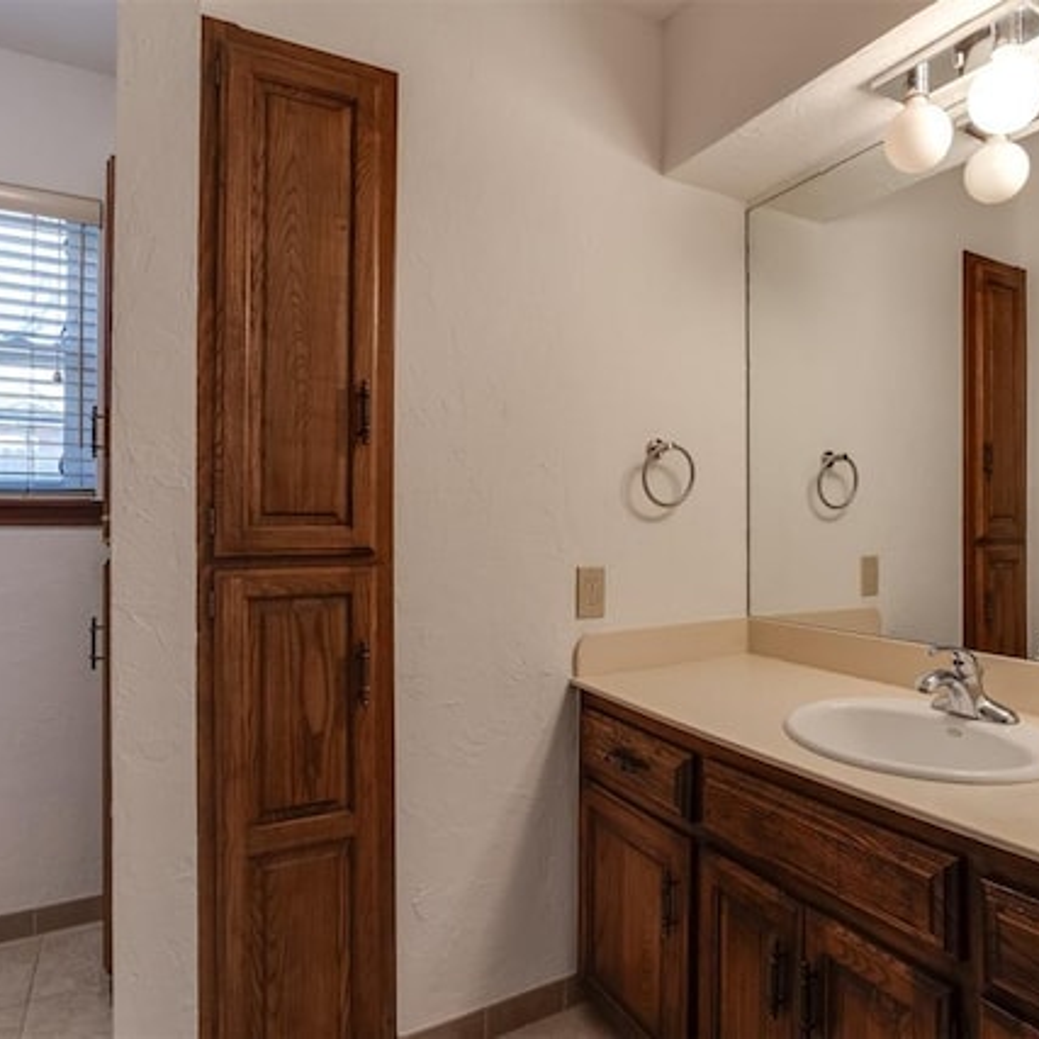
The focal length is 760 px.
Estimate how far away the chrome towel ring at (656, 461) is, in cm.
201.2
